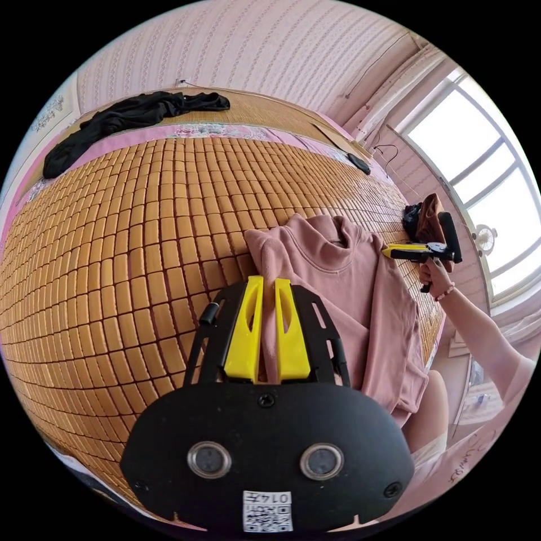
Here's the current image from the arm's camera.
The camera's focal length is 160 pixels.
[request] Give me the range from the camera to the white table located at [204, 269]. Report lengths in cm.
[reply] The camera can't see the white table from here.
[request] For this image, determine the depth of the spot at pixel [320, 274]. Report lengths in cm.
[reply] 23.8 cm
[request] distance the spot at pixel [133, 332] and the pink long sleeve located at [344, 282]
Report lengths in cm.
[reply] 30.6 cm
